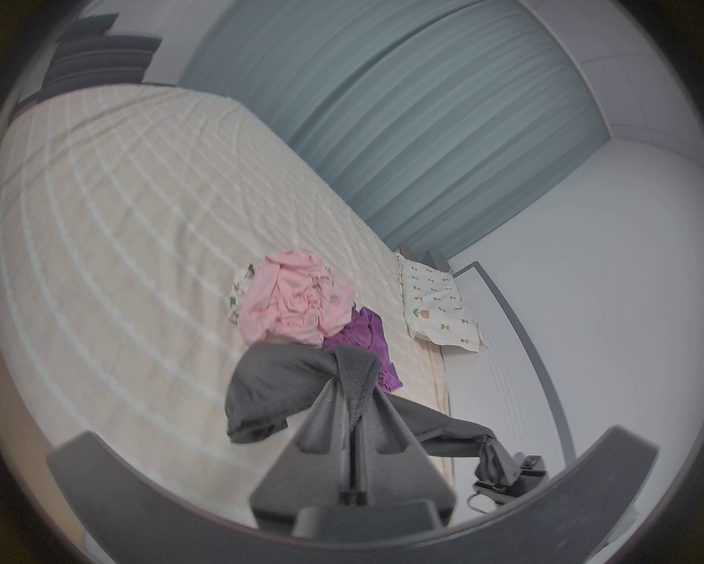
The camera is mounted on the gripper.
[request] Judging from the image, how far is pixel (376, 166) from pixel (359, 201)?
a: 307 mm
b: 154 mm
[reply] a
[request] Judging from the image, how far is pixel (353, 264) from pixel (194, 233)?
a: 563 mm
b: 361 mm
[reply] a
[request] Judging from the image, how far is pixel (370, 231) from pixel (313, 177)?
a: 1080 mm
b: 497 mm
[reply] b
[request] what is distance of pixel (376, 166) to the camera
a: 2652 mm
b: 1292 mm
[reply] b
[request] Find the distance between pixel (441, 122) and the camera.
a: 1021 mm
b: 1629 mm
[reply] a
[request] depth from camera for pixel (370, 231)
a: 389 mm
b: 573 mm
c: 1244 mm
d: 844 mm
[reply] c
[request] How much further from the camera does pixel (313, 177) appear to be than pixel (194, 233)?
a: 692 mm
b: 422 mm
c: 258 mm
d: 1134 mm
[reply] a
